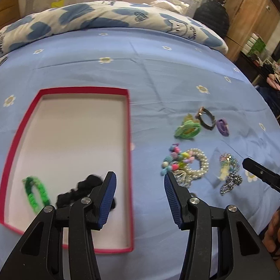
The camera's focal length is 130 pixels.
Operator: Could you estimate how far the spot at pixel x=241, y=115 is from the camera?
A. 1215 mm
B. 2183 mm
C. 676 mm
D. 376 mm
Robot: D.
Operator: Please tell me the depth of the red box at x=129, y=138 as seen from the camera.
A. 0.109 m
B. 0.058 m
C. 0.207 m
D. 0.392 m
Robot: C.
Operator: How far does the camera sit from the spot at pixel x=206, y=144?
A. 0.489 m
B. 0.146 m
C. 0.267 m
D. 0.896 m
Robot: C.
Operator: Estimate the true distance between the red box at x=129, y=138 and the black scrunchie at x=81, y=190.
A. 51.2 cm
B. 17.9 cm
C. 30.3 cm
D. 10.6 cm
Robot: D.
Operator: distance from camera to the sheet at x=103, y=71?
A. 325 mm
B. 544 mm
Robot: A.
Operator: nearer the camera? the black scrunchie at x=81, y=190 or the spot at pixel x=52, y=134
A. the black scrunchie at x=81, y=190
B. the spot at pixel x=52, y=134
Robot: A.
